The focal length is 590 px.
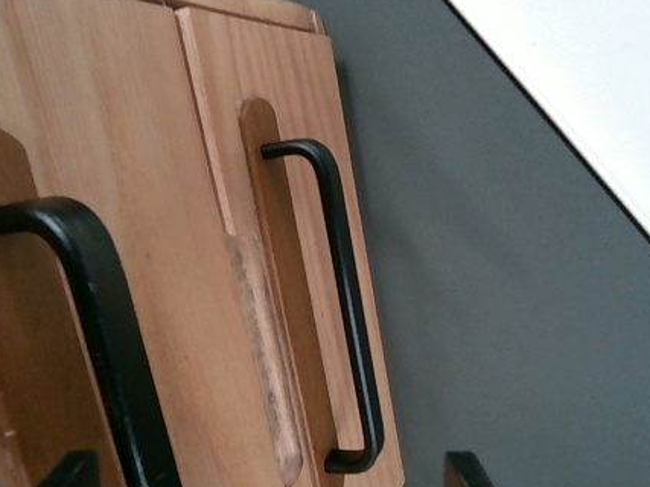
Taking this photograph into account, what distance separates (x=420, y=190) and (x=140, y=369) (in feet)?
0.90

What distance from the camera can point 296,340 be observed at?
28.0 cm

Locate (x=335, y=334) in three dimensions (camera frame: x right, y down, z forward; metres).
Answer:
(0.005, 0.048, 0.311)

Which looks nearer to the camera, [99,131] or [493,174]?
[99,131]

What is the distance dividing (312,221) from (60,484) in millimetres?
199

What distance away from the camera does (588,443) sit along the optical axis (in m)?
0.38

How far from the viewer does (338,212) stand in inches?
10.51

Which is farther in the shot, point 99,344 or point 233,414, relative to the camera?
point 233,414

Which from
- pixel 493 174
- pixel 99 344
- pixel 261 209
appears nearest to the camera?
pixel 99 344

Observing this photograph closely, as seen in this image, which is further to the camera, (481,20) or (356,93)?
(356,93)

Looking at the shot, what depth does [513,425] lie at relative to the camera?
1.296 ft

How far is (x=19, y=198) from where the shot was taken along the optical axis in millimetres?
150

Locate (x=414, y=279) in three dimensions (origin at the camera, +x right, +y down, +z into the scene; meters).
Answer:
(0.060, 0.024, 0.399)

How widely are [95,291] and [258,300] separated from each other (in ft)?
0.43

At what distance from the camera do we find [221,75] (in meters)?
0.25

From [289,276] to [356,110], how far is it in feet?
0.50

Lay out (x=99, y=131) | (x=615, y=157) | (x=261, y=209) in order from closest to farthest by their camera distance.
(x=99, y=131) → (x=261, y=209) → (x=615, y=157)

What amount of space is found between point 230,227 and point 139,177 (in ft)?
0.18

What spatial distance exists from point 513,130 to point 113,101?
0.796 ft

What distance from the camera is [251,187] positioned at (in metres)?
0.26

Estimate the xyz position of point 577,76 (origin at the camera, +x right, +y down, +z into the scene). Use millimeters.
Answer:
(139, -92, 330)

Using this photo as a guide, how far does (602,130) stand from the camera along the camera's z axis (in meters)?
0.33

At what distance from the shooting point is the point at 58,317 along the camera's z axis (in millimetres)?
157
